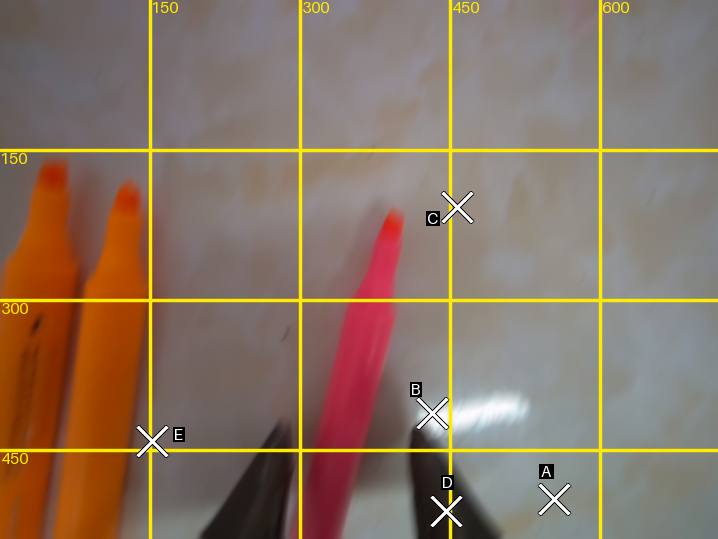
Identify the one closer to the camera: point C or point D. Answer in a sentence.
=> Point D is in front.
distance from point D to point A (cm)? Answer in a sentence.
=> That's roughly 7.4 cm.
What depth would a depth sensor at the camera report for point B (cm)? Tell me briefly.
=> Around 10.4 cm.
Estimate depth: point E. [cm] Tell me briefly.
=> Depth: 9.7 cm.
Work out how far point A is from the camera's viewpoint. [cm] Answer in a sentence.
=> The depth is 11.0 cm.
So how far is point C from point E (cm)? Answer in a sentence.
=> The distance is about 12.4 cm.
